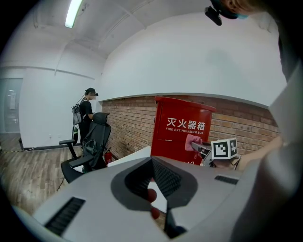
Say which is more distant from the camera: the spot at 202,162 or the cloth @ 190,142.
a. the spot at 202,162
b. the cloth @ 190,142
a. the spot at 202,162
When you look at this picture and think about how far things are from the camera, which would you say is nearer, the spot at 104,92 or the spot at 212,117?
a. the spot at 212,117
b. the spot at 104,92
a. the spot at 212,117
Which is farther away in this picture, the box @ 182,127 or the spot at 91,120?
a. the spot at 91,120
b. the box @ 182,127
a. the spot at 91,120
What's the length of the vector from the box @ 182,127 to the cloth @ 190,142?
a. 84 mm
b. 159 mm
a. 84 mm
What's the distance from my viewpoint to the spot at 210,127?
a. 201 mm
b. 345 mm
b. 345 mm
